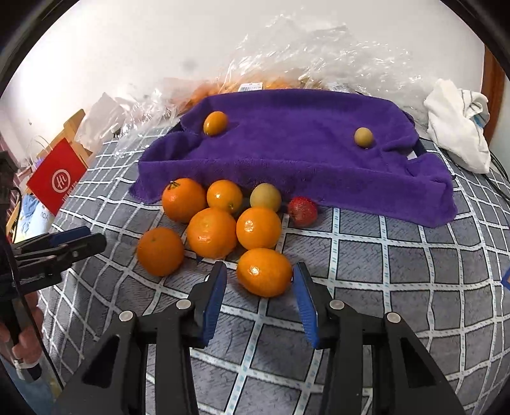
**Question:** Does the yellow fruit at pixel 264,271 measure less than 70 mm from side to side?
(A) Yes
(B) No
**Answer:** (A) Yes

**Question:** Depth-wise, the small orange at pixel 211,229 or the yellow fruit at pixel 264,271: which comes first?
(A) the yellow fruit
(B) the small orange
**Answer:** (A) the yellow fruit

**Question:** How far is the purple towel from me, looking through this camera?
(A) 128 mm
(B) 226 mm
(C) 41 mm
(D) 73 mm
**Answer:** (B) 226 mm

